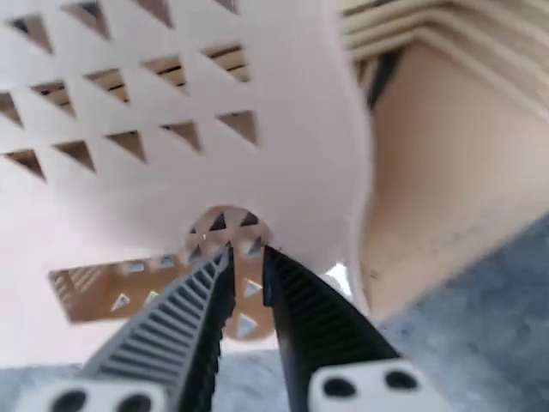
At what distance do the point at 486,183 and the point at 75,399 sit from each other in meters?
0.16

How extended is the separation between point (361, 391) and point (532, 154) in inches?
5.19

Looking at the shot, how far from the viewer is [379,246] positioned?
0.575ft

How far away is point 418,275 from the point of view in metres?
0.18

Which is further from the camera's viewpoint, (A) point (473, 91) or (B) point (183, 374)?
(A) point (473, 91)

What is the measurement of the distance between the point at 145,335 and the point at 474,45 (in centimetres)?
13.7

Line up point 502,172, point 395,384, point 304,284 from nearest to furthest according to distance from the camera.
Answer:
point 395,384 < point 304,284 < point 502,172

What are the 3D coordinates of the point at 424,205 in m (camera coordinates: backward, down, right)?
(-0.166, 0.002, 0.067)

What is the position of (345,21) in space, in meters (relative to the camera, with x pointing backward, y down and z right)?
(-0.129, -0.059, 0.026)

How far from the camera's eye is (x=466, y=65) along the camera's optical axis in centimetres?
13.8

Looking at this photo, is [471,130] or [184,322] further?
[471,130]

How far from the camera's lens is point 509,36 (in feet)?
0.43

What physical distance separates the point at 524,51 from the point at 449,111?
30 mm

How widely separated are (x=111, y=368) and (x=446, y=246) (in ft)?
0.49

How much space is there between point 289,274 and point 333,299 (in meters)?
0.02

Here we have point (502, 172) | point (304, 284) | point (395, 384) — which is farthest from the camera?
point (502, 172)

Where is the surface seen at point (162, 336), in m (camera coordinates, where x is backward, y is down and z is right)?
(-0.089, 0.031, -0.024)

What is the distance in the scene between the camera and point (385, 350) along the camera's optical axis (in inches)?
3.35

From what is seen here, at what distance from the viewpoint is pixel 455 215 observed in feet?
0.55

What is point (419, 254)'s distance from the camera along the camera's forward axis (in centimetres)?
17.7

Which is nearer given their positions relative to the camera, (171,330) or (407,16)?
(171,330)

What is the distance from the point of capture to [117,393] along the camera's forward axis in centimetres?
6.9

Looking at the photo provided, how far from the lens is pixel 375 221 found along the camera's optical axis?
17.0 centimetres
